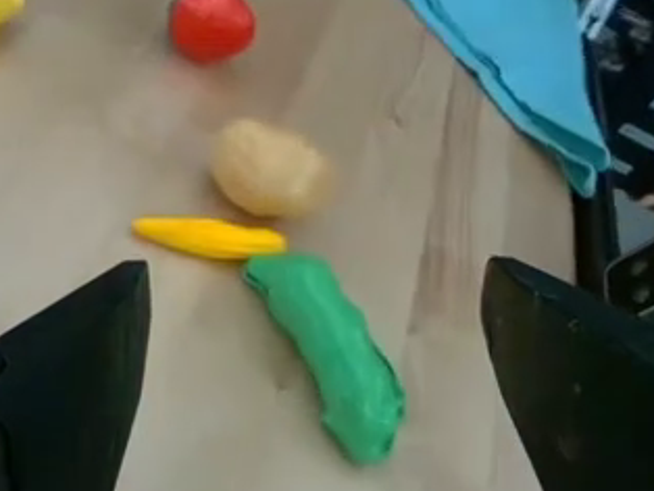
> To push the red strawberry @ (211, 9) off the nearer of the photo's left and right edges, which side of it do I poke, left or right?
right
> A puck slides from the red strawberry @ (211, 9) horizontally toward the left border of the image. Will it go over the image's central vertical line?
no
